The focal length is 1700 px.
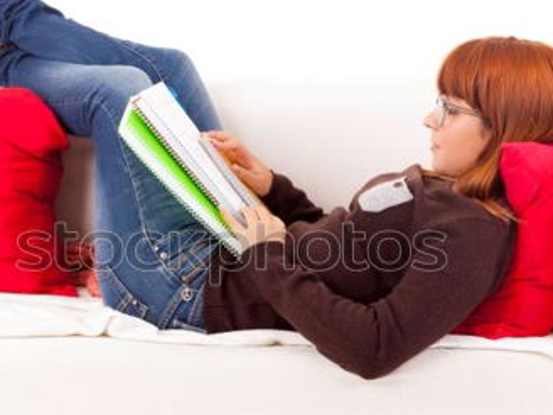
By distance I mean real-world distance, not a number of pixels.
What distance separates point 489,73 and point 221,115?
32.4 inches

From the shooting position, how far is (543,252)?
3.15 m

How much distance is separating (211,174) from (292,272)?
1.01ft

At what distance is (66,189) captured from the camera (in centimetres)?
380

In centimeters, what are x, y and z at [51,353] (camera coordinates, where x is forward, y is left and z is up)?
(304, 41, -26)

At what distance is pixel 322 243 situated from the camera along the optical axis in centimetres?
321

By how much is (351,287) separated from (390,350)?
23 centimetres

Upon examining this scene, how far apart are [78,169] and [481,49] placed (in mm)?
1030

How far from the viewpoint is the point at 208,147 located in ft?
10.9

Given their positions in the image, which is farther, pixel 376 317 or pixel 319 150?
pixel 319 150

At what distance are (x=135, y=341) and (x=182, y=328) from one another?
0.64 ft

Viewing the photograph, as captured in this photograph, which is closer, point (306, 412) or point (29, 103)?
point (306, 412)

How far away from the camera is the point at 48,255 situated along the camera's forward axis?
3589 millimetres

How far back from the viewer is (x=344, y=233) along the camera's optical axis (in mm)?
3207

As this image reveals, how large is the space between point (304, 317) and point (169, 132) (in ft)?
1.59

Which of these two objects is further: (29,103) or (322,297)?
(29,103)

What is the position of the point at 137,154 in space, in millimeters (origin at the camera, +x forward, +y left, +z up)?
(3323, 273, 104)

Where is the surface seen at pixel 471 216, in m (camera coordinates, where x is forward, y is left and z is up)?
(3.03, -0.35, -0.02)

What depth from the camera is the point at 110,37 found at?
3.74 m

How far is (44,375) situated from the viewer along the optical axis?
303 cm

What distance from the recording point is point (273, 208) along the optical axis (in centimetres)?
359
